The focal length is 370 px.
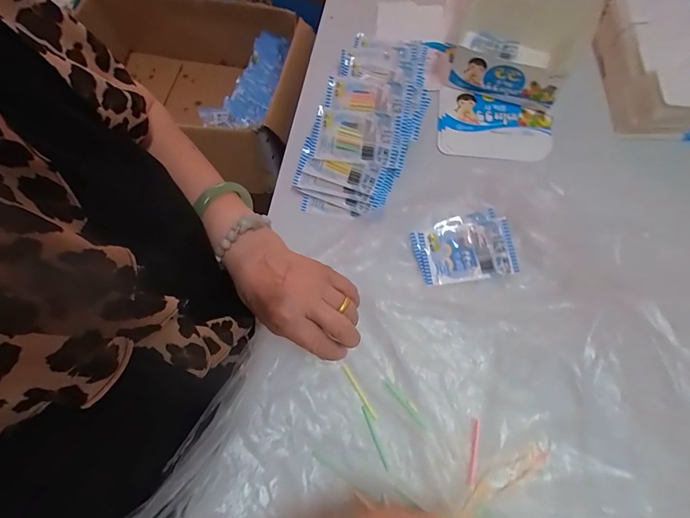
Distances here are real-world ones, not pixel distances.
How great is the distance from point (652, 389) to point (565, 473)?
0.113 meters

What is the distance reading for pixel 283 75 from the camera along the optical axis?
75.8 cm

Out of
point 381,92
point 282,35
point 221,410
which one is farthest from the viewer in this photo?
point 282,35

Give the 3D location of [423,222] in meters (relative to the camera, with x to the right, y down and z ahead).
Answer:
(0.094, -0.044, 0.445)

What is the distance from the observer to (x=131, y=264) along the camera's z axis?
212mm

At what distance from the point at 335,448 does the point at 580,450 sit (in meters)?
0.238

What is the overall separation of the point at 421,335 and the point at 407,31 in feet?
1.586

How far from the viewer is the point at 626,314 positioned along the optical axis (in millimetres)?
352

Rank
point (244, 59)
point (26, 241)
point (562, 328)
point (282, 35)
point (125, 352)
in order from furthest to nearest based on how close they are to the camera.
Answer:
point (244, 59) → point (282, 35) → point (562, 328) → point (125, 352) → point (26, 241)

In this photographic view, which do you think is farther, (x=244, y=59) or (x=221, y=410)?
(x=244, y=59)

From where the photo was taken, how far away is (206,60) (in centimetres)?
88.8

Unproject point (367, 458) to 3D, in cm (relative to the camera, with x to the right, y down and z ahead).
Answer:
(2.3, 20.1, 37.3)

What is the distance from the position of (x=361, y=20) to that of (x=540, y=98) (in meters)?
0.313

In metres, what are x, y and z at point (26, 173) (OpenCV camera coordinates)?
(-0.173, -0.047, 0.202)

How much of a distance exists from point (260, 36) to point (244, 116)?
18.6 centimetres

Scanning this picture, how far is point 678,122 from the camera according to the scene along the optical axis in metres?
0.451

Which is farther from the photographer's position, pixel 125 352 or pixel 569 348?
pixel 569 348

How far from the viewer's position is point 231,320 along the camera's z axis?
13.33 inches

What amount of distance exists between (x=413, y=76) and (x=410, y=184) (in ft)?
0.494

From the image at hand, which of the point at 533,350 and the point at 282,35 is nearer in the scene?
the point at 533,350

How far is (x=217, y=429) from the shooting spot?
0.327 metres

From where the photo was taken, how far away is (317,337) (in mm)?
320

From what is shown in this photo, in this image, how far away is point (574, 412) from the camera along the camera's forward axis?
0.366 metres
